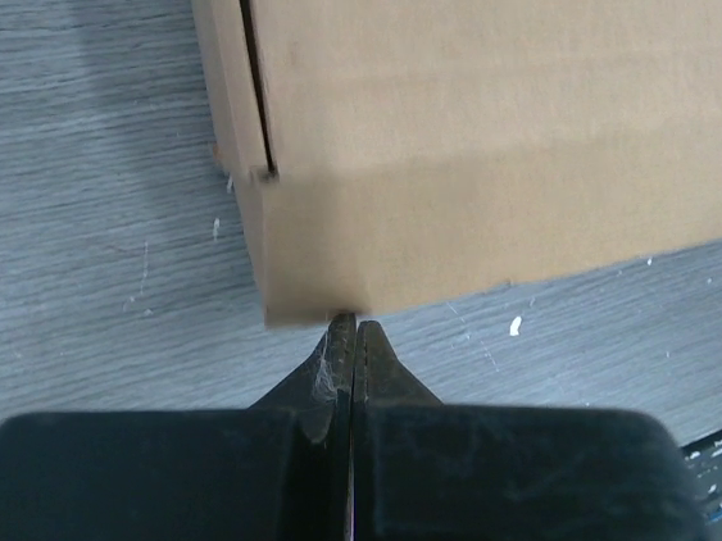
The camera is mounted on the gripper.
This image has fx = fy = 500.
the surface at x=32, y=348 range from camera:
15 centimeters
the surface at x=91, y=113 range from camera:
14 centimeters
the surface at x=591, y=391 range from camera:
26 centimeters
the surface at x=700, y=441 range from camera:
31 centimeters
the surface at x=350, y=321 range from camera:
14 centimeters
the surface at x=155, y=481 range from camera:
3 centimeters
